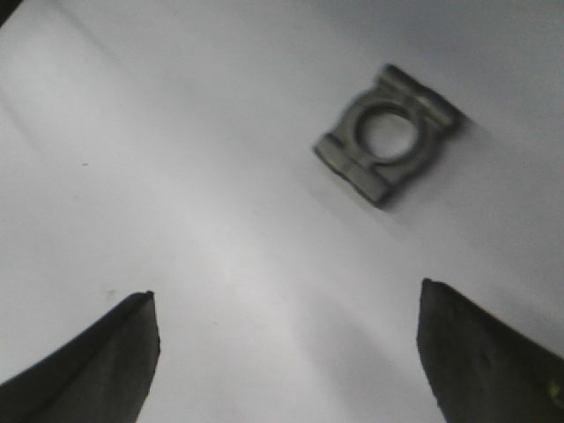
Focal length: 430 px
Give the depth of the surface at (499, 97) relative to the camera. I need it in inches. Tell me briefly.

From the lens, the surface at (499, 97) is about 7.4 inches away.

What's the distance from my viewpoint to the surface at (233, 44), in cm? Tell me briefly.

The distance from the camera to the surface at (233, 44) is 23.4 centimeters.

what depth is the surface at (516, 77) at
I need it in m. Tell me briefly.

The range from the camera to the surface at (516, 77) is 0.186 meters.

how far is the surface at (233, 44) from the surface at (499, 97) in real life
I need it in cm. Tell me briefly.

distance from the surface at (499, 97) to the surface at (233, 44) is roughly 13.4 centimeters

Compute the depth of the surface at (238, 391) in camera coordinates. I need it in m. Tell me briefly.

The camera sees the surface at (238, 391) at a depth of 0.192 meters.

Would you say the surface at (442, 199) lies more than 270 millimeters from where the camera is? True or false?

false

